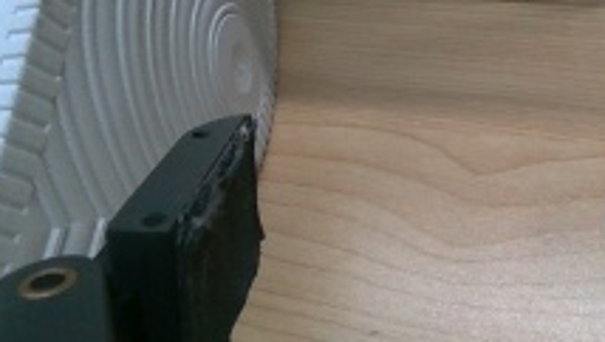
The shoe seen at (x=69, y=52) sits 0.128 meters from the camera.
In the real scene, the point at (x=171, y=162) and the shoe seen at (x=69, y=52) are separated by 0.055 meters, point to point.
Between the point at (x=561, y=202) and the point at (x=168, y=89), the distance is 0.113 meters.
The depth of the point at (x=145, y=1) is 0.152 meters.
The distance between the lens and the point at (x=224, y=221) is 0.082 meters.
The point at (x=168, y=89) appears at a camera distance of 0.159 meters.
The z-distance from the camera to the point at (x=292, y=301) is 0.186 meters.
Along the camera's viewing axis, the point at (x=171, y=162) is 0.087 meters out.
